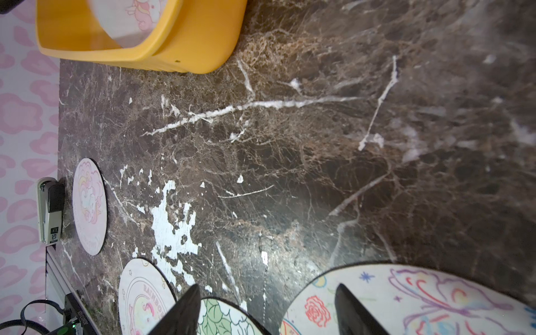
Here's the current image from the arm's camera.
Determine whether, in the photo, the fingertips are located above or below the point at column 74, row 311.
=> The fingertips appear above the point at column 74, row 311 in the photo.
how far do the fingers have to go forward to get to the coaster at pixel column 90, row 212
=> Close to 22.6 centimeters.
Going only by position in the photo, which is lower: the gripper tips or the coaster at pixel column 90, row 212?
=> The gripper tips are lower in the photo.
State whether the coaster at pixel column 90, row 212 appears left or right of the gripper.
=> Should be left.
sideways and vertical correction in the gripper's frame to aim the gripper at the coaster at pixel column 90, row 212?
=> It's 34.9 centimeters left and 14.8 centimeters down.
